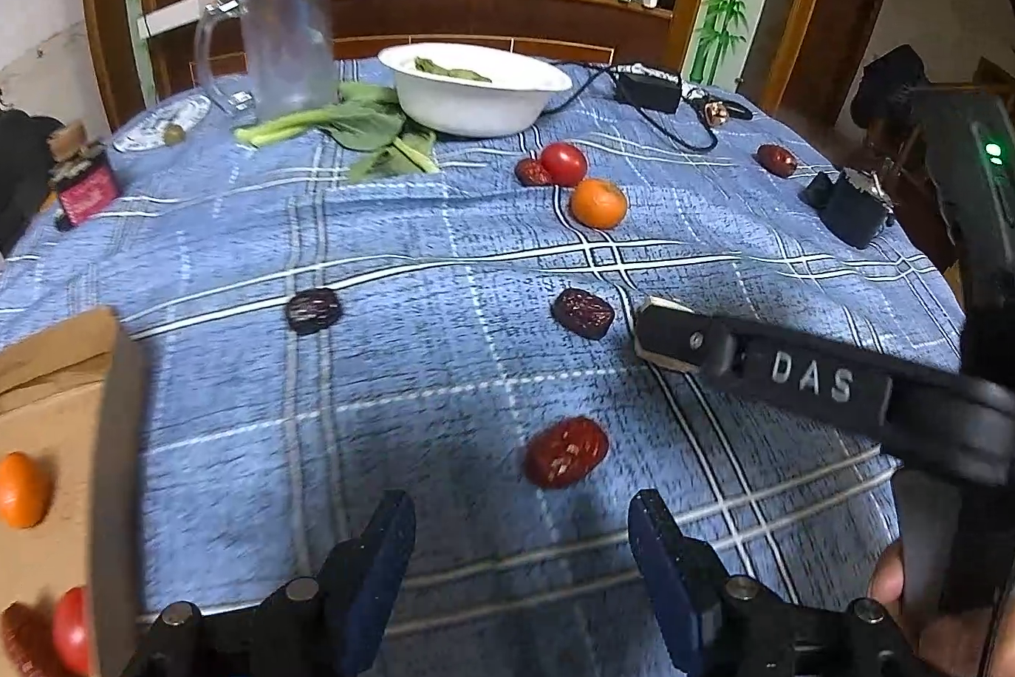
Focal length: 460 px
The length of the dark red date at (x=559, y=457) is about 1.2 in.
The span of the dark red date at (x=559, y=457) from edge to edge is 0.8 in.
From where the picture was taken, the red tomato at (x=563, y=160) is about 10.5 in away.
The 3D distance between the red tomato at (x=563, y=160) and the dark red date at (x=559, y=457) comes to 8.0 in.
